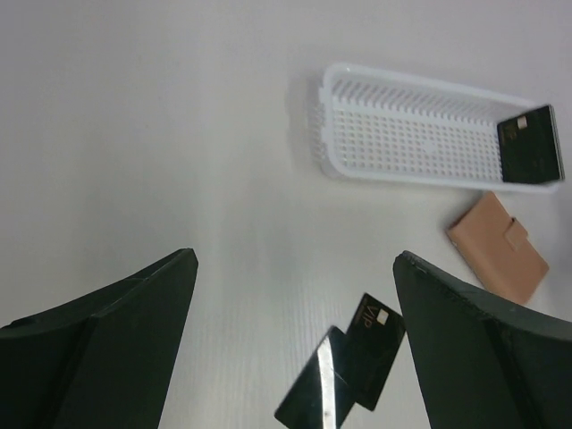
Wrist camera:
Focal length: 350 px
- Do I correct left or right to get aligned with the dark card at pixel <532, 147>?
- right
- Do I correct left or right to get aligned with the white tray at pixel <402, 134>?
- right
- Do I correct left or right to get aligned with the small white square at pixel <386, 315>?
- right
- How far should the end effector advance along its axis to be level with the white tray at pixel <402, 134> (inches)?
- 8.4in
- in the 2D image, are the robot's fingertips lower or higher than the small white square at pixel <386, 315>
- higher
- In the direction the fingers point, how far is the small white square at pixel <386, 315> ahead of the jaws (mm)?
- 53mm
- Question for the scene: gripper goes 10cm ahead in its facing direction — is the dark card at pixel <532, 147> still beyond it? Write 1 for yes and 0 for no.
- 1
